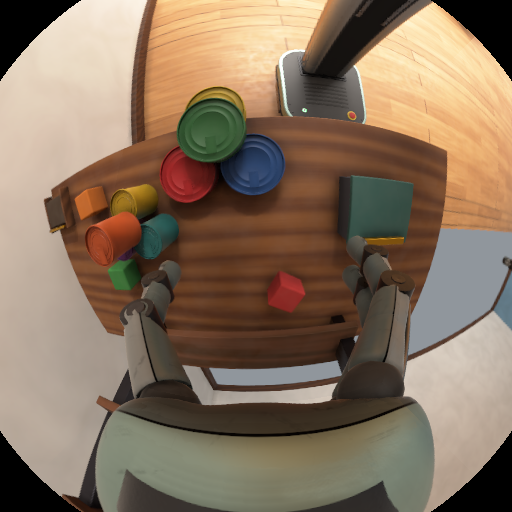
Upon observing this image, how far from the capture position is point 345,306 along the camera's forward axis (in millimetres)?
385

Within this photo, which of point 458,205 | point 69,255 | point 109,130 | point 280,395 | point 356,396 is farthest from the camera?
point 280,395

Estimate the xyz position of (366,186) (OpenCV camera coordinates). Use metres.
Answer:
(0.158, -0.100, 0.223)

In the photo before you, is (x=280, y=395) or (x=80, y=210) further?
(x=280, y=395)

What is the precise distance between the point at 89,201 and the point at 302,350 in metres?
0.512

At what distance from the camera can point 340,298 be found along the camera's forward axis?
0.375 m

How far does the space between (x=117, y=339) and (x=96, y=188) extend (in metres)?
0.784

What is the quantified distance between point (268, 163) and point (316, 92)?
0.746 metres

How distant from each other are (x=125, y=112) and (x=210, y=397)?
2790 millimetres

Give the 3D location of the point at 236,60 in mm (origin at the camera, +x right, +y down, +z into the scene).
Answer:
(-116, -1168, 672)

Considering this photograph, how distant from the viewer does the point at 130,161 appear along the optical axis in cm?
25.7

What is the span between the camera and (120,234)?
19.5 cm

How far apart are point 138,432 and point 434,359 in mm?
3571

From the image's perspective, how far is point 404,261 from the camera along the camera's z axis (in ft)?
1.096

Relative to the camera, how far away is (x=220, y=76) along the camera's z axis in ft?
2.379

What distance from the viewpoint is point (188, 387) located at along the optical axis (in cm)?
4.9

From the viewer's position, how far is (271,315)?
395 millimetres

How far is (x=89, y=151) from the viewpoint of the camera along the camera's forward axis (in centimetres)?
50.3

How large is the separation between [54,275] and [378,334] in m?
0.828

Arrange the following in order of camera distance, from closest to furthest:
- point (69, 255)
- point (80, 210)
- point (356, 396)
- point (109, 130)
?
point (356, 396) < point (80, 210) < point (69, 255) < point (109, 130)

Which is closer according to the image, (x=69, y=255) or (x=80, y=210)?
(x=80, y=210)

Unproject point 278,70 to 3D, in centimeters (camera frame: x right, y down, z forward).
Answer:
(10.5, -86.6, 56.1)

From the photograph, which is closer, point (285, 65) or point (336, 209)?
point (336, 209)
